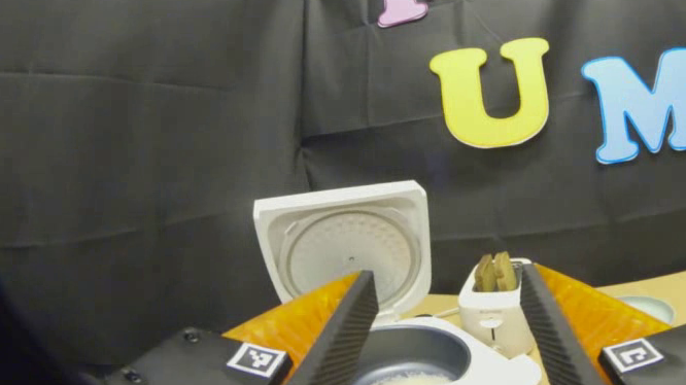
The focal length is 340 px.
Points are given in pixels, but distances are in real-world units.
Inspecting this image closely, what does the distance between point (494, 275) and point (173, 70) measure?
1032mm

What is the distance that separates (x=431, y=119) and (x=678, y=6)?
0.860 metres

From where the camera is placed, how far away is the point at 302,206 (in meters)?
0.452

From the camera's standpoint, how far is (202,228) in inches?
35.80

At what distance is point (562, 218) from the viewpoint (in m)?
0.739

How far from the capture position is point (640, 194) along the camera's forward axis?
582 mm

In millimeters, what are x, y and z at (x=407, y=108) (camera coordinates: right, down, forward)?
(195, -294, 971)

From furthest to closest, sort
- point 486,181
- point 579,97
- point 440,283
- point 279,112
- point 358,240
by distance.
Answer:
point 279,112
point 440,283
point 486,181
point 579,97
point 358,240

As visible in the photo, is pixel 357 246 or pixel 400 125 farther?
pixel 400 125

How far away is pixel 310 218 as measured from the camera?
47.3 cm

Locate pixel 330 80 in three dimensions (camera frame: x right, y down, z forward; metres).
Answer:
(-0.063, -0.460, 1.158)

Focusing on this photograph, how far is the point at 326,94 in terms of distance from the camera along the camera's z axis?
1.168 metres

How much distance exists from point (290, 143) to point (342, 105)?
247 millimetres

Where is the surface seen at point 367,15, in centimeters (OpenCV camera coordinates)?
(5.3, -72.8, 105.0)

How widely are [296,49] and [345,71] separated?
0.902 ft

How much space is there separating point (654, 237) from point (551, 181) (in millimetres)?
355

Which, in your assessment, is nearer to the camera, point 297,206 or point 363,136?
point 297,206

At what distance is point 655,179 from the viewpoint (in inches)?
21.49

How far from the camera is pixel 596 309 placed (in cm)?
8.6

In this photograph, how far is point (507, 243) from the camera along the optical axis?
849 mm

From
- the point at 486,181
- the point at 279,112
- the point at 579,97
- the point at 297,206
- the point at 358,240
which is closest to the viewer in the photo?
the point at 297,206

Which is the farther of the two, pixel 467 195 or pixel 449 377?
pixel 467 195

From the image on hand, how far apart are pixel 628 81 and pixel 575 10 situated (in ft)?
0.938
